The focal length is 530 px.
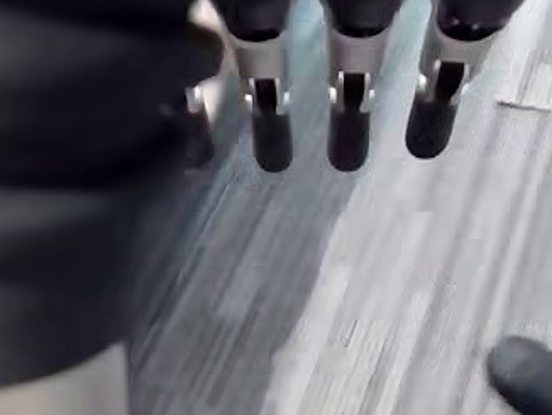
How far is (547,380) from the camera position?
17.93 inches

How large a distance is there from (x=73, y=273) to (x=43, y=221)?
17 mm

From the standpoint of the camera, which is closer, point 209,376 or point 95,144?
point 95,144

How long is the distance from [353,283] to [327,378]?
0.389 feet

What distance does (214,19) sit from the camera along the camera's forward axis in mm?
232

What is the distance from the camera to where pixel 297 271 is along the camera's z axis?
656mm

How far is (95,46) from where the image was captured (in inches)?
2.82

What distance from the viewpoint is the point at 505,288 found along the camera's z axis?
0.569 m

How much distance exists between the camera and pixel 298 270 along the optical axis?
0.657 meters

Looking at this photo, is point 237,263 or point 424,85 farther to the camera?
point 237,263

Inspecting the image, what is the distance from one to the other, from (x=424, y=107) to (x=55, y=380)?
0.126 meters

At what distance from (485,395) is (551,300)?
13.0cm

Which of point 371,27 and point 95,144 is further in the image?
point 371,27

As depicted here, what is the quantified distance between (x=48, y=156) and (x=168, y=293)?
629mm

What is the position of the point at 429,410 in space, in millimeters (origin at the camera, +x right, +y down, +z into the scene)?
(161, 214, 524)

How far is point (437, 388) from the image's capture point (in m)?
0.533

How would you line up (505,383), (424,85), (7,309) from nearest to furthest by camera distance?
(7,309), (424,85), (505,383)

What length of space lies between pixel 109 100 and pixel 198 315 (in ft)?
1.997

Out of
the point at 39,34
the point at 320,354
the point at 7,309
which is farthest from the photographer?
the point at 320,354

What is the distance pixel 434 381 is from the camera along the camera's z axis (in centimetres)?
53.9

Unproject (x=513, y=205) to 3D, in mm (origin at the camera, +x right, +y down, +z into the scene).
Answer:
(288, -3, 619)

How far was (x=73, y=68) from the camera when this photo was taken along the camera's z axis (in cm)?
7.2

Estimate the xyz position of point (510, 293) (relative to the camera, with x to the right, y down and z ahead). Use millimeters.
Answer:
(263, 96, 564)
